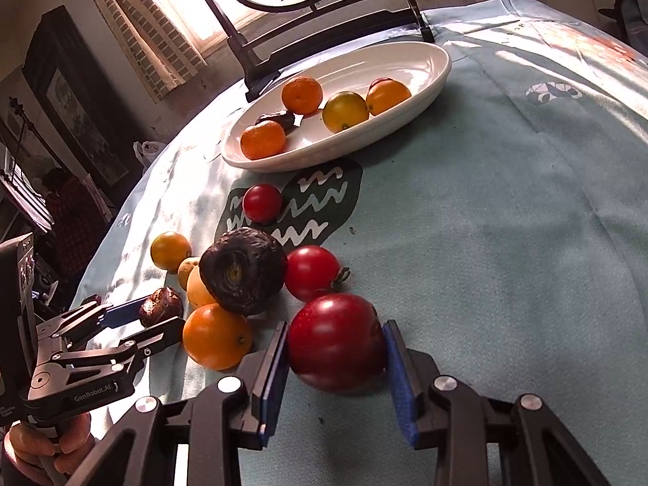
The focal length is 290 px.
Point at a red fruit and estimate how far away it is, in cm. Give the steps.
Location: (314, 273)
Endpoints: (292, 294), (331, 253)
Span in the image = sqrt((331 - 292)**2 + (294 - 253)**2) = 57 px
True span ~ 2.9 cm
Depth = focal length * true span / span in the image = 290 * 2.9 / 57 = 14.8 cm
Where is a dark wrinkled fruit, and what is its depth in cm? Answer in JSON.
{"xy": [243, 267], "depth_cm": 13.7}
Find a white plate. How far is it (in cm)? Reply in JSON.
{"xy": [420, 65], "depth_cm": 26.4}
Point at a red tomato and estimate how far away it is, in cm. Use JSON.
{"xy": [336, 342], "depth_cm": 10.1}
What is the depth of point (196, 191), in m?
0.331
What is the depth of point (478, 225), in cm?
14.2
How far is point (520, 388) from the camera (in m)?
0.089
